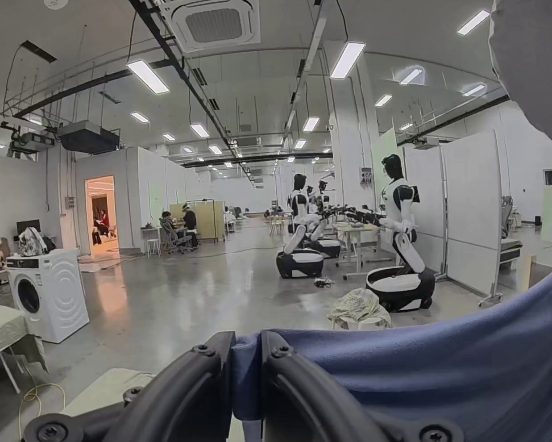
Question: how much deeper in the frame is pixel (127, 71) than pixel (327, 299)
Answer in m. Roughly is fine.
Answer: 0.4 meters

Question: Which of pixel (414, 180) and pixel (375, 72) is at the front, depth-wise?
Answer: Pixel (414, 180)

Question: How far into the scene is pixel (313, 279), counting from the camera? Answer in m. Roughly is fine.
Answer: 3.7 meters

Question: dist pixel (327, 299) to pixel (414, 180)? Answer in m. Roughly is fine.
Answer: 2.4 meters

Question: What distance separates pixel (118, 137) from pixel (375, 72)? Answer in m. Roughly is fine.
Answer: 8.0 meters

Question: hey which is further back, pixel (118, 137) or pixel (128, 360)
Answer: Pixel (118, 137)

